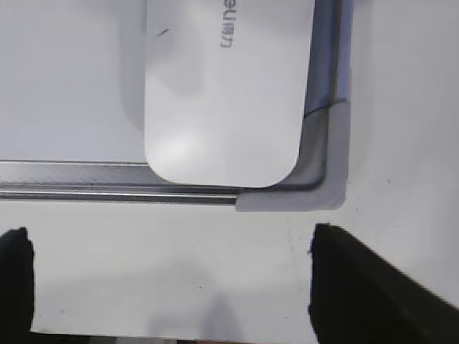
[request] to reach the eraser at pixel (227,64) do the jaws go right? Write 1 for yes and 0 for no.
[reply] 1
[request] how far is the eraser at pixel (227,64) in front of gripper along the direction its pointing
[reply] 3.2 inches
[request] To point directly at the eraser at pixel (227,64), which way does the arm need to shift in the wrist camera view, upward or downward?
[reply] Up
